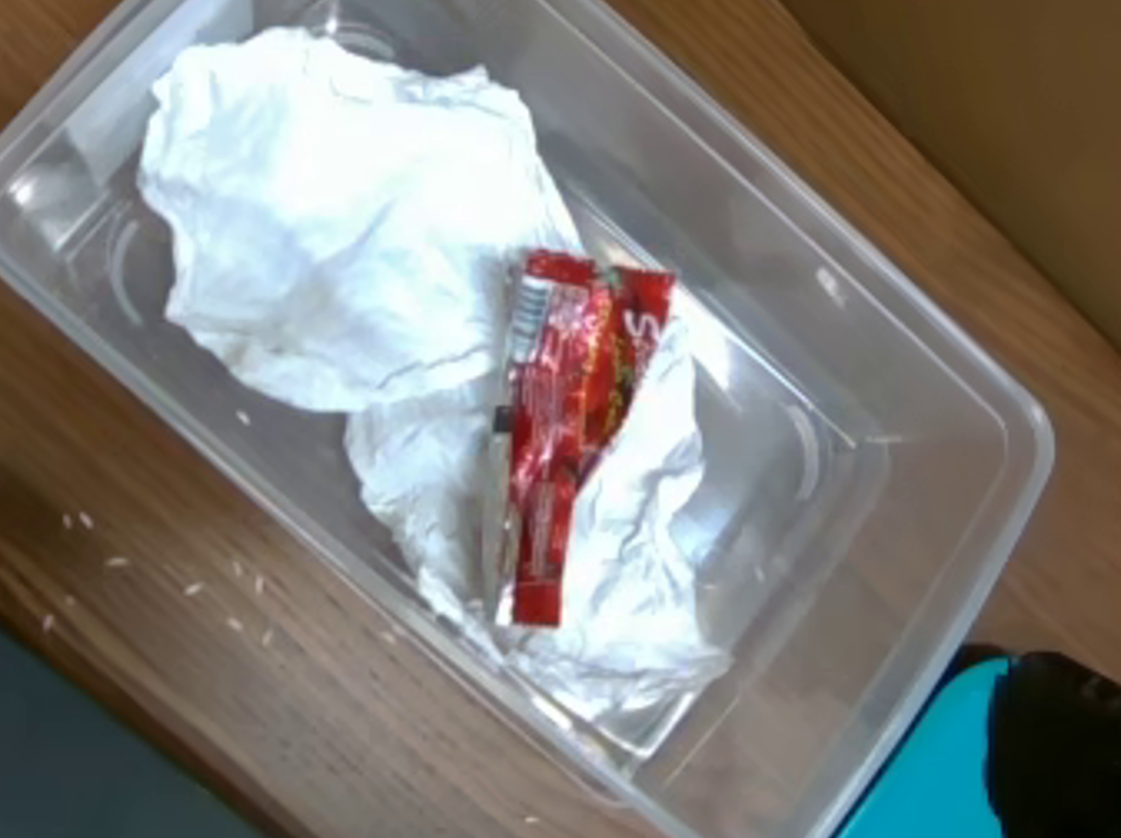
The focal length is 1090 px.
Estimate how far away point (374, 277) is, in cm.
40.0
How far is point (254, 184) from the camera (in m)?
0.396
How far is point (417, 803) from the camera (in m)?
0.399
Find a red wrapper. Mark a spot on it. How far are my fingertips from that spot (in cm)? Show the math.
Where the fingertips would meet: at (468, 694), depth ≈ 9.5 cm
Red wrapper: at (590, 310), depth ≈ 40.1 cm
Forward = object depth − fingertip depth = 40.1 − 9.5 = 30.6 cm
Right of the fingertips ≈ 4.2 cm
Down from the fingertips ≈ -3.4 cm
Distance = √(forward² + right² + down²) = √(30.6² + 4.2² + (-3.4)²) = 31.1 cm
